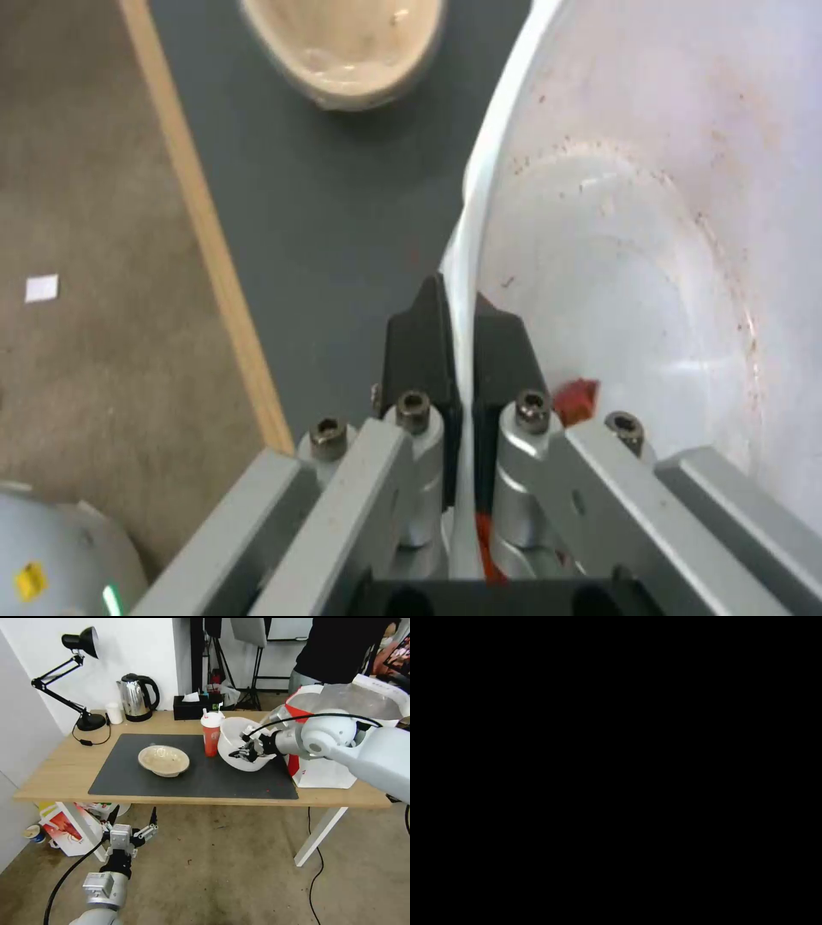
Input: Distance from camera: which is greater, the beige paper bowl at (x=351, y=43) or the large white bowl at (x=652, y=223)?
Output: beige paper bowl
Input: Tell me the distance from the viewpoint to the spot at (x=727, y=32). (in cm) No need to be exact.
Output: 16
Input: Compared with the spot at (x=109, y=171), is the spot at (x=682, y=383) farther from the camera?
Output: No.
